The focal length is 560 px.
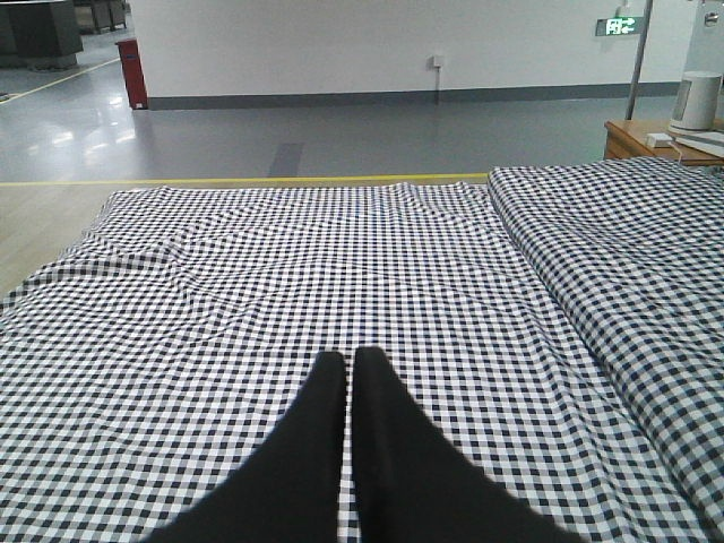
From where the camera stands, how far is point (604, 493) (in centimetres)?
60.7

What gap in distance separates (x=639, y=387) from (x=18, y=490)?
744mm

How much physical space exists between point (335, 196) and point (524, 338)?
71.7 cm

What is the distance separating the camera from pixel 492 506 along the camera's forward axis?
6.5cm

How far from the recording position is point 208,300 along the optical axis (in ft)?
3.293

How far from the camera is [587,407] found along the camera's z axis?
0.730 meters

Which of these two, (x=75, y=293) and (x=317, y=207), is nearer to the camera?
(x=75, y=293)

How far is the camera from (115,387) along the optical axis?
78.1 cm

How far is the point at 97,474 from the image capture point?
2.133 ft

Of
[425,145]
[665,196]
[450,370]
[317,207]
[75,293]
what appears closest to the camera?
[450,370]

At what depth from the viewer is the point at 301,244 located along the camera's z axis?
1202mm

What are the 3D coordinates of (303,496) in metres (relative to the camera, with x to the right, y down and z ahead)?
(-0.005, 0.030, 0.067)

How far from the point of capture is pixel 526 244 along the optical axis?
111.3 cm

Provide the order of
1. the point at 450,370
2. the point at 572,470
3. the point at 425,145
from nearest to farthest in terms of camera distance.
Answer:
1. the point at 572,470
2. the point at 450,370
3. the point at 425,145

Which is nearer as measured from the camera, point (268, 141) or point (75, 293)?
point (75, 293)

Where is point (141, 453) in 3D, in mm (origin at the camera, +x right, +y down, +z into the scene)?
(-248, 246, 675)

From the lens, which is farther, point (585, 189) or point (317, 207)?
point (317, 207)

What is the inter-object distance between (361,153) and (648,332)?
2.844 metres

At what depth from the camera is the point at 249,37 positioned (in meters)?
4.423

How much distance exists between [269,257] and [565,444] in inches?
26.36

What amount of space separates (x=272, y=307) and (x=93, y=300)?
32.6 centimetres

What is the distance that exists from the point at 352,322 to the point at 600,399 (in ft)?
1.258

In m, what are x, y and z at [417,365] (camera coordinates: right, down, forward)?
(0.101, 0.174, 0.823)
